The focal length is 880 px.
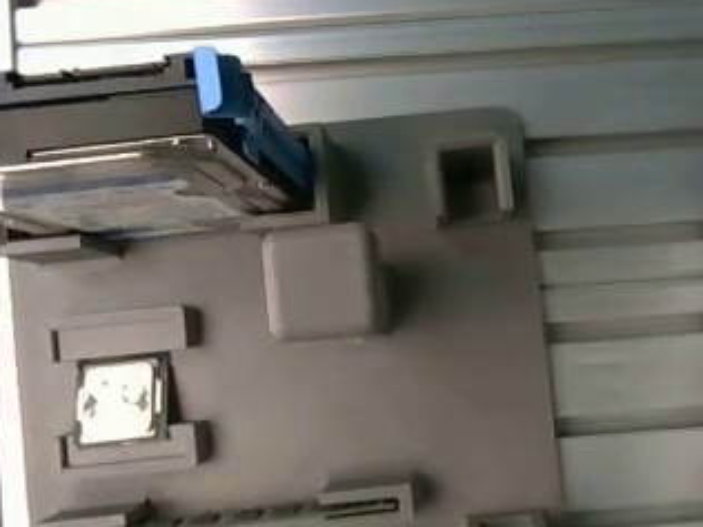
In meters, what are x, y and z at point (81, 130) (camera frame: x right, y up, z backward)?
(-0.066, 0.033, -0.231)

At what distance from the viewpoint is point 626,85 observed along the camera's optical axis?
365 mm

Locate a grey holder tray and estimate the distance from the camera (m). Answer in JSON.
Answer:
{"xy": [448, 372], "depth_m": 0.361}

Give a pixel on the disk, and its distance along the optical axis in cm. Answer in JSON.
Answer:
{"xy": [112, 156], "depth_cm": 23.7}

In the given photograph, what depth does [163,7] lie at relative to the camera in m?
0.394

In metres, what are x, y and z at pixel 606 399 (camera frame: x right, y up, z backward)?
(0.106, -0.057, -0.357)

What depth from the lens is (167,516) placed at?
371mm

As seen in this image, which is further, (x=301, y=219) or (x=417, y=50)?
(x=417, y=50)

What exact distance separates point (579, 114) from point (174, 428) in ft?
0.690

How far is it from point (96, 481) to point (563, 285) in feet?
0.680

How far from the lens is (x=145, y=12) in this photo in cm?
39.5

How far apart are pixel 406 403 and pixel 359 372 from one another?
0.023 meters

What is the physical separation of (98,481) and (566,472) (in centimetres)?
19.1

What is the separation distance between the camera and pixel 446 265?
36.4 cm

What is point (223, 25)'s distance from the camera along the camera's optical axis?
1.279 feet

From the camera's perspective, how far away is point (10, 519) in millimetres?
387

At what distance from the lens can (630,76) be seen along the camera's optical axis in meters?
0.365

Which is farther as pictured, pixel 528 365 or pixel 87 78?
pixel 528 365

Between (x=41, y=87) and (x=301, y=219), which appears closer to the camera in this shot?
(x=41, y=87)

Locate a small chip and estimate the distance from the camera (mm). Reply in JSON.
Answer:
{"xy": [121, 401], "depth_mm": 367}
